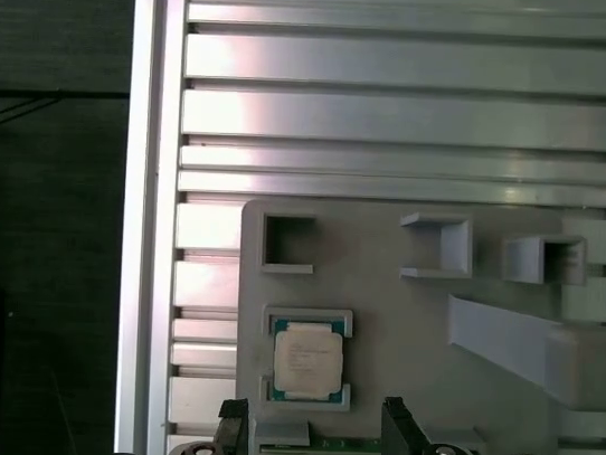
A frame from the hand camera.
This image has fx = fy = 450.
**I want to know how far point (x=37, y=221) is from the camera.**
113.9 cm

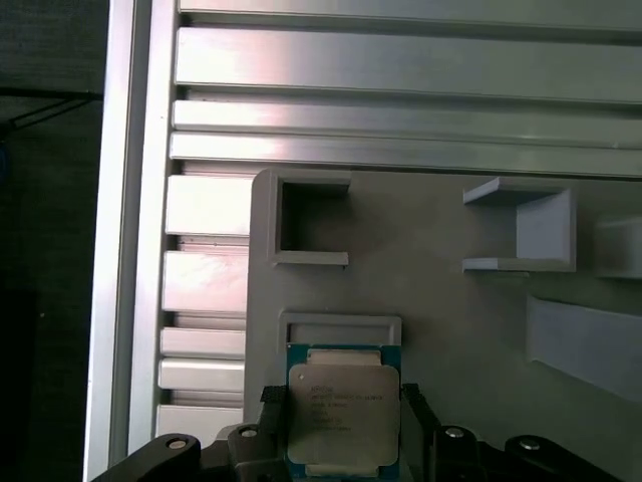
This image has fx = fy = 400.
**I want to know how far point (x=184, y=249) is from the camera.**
21.3 cm

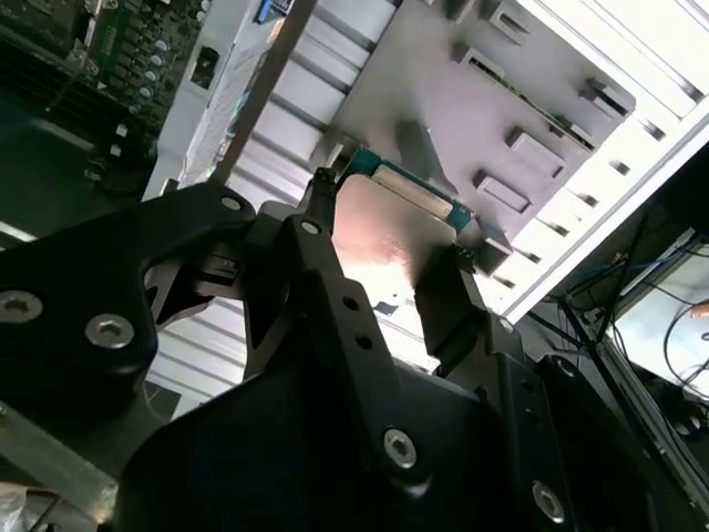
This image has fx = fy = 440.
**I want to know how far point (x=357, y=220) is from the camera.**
14.2 cm

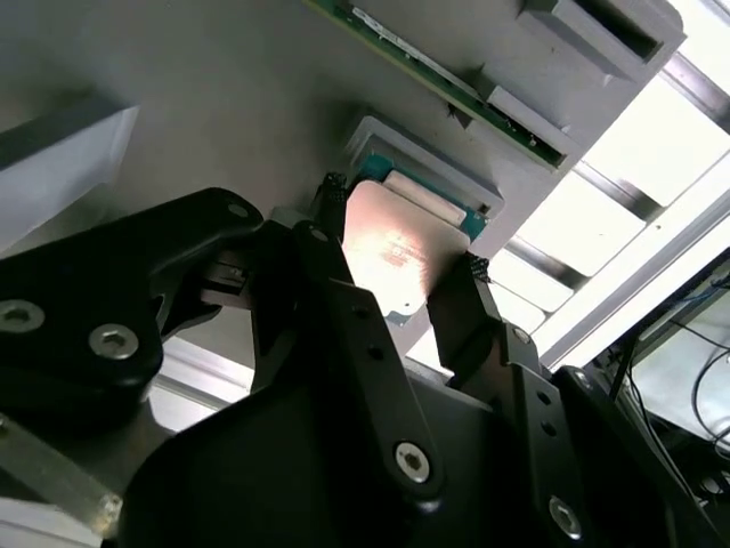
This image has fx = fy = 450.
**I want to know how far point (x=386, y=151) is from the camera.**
14.8 cm

